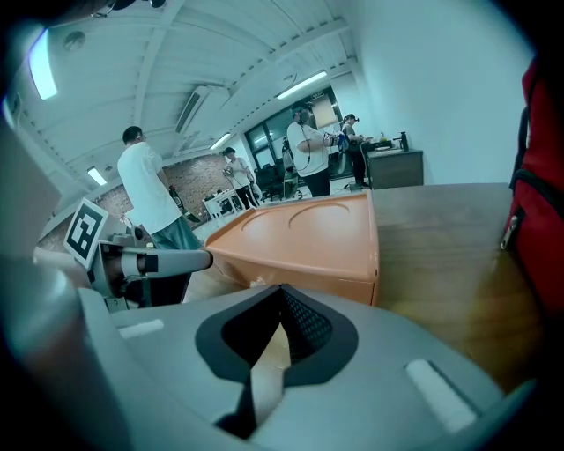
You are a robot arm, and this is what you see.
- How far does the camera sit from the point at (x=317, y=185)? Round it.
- 141cm
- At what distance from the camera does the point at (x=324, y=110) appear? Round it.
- 291cm
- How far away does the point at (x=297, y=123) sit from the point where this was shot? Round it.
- 121cm
